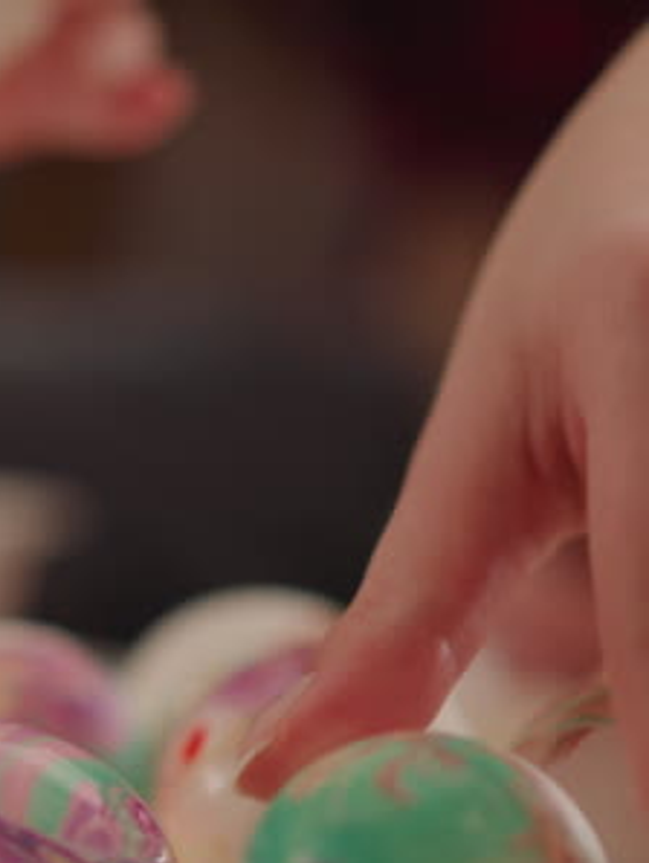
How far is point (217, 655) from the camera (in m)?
0.691
